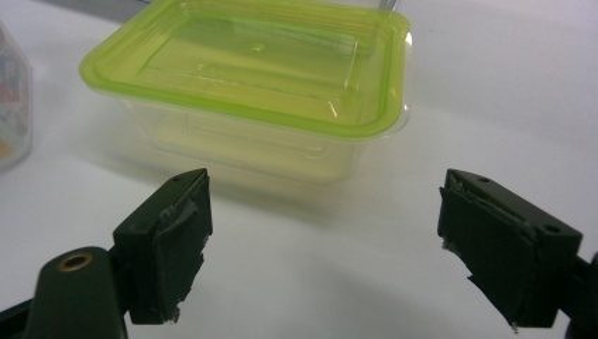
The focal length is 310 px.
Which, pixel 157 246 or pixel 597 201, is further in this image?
pixel 597 201

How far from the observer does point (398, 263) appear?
14.3 centimetres

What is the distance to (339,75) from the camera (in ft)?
0.735

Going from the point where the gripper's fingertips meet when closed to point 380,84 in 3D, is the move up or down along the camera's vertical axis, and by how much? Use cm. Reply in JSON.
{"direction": "up", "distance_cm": 4.8}

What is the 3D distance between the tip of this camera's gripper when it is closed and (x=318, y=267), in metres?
0.048

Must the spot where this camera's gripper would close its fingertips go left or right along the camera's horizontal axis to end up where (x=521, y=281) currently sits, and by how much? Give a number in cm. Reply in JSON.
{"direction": "right", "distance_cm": 3.9}

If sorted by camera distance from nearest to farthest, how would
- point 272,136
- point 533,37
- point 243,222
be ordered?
point 243,222
point 272,136
point 533,37

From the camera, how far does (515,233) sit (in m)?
0.066

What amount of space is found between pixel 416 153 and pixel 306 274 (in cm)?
9.9

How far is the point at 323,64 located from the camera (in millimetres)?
231

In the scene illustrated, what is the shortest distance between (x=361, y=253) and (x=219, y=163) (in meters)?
0.092

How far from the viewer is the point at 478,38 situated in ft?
0.868

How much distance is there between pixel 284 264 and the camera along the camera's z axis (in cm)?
14.1

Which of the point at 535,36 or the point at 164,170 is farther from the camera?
the point at 535,36

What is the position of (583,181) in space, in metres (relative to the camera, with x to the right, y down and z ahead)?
(0.162, 0.007, 0.174)

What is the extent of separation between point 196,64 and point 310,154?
0.395ft

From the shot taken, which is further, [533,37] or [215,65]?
[533,37]

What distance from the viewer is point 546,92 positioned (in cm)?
22.1

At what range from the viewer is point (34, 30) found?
0.841 ft

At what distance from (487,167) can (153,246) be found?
182 millimetres

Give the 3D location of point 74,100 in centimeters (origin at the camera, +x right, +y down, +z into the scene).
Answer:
(-15.1, -4.6, 20.4)

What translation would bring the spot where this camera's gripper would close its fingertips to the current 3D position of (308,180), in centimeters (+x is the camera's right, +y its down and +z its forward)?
(-0.3, -0.1, 5.7)

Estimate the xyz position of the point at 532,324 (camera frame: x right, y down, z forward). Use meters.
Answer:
(0.052, 0.034, 0.067)

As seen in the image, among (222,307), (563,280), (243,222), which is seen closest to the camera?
(563,280)

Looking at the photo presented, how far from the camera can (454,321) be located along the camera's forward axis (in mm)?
128

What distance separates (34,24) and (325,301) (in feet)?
1.071

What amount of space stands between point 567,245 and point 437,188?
11.0cm
